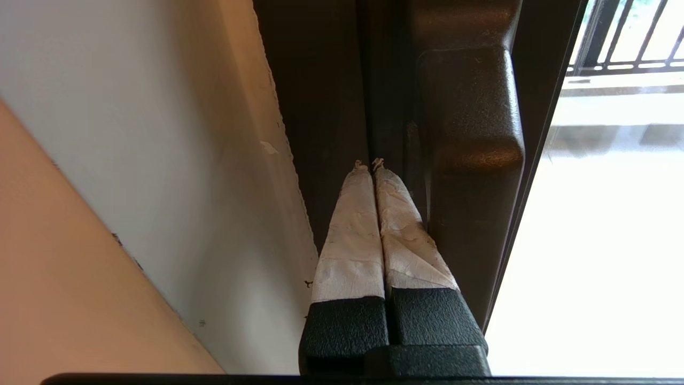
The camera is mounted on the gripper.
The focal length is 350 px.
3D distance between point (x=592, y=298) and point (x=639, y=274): 19.9 cm
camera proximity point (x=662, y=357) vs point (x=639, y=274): point (x=662, y=357)
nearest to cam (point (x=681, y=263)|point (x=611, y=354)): point (x=611, y=354)
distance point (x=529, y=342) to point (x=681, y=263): 60.2 cm
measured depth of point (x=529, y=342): 103.9 cm
